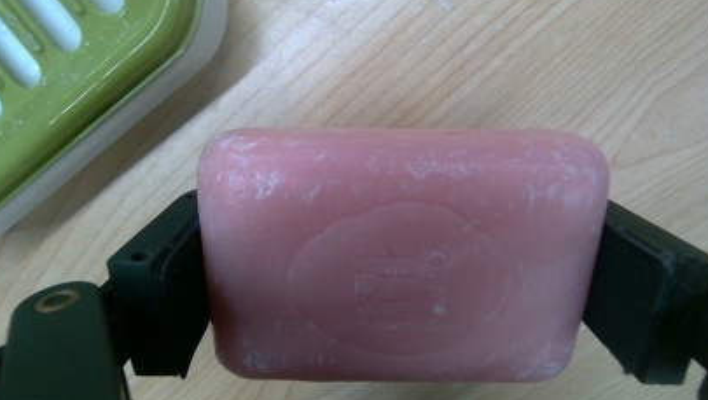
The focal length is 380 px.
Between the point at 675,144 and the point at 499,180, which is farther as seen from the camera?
the point at 675,144

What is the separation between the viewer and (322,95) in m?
0.122

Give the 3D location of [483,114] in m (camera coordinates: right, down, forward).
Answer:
(0.042, -0.028, 0.124)

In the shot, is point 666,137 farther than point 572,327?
Yes

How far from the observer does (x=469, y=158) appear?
6.1cm

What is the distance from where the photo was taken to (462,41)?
0.390 ft

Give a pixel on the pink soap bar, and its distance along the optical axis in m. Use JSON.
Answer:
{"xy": [402, 255], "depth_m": 0.064}

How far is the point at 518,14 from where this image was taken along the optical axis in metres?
0.117

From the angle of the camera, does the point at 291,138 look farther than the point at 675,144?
No

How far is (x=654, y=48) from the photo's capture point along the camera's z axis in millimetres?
120

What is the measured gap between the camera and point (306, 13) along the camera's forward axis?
116 millimetres

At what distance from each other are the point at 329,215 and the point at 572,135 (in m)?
0.044

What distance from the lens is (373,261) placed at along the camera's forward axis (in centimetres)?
6.5

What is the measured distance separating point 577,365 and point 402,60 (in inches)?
5.18

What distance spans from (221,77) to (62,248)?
8.6cm

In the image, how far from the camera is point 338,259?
0.212ft

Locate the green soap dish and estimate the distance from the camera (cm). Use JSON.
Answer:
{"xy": [74, 86], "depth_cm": 8.7}

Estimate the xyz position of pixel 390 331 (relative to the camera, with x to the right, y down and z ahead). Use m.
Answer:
(0.007, 0.024, 0.069)

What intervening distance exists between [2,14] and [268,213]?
0.375 ft
